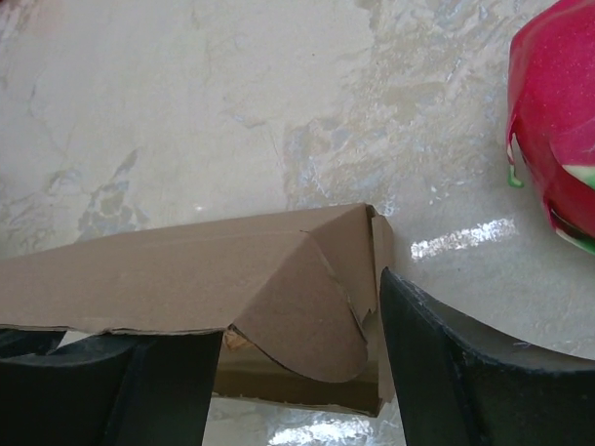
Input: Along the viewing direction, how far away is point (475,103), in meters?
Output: 0.232
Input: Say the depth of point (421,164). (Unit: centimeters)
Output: 23.8
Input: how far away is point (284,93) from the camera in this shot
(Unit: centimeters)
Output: 29.1
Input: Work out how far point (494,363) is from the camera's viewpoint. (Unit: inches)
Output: 2.3
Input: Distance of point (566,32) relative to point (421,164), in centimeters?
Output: 10.3
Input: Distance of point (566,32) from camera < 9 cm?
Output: Nope.
